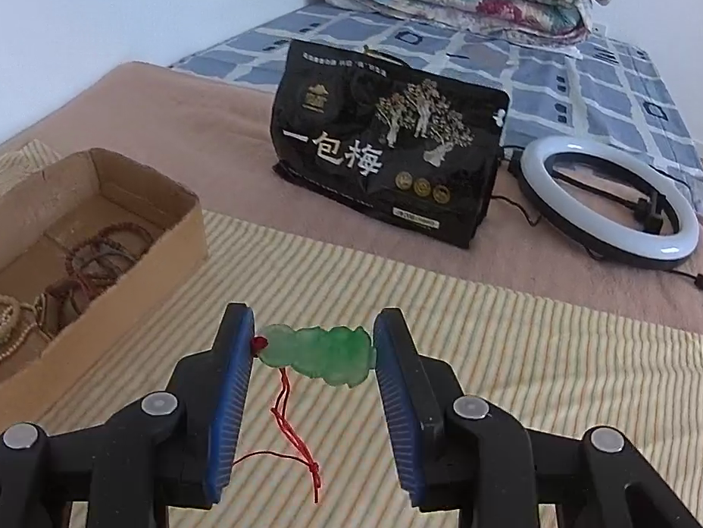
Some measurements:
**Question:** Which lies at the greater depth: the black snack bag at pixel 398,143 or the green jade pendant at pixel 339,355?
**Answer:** In this photo, of the black snack bag at pixel 398,143 and the green jade pendant at pixel 339,355, the more distant one is the black snack bag.

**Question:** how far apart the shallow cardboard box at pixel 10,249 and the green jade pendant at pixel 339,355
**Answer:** The direct distance between the shallow cardboard box at pixel 10,249 and the green jade pendant at pixel 339,355 works out to 39.9 centimeters.

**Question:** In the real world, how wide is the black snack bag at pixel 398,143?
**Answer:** The span of the black snack bag at pixel 398,143 from edge to edge is 15.1 centimeters.

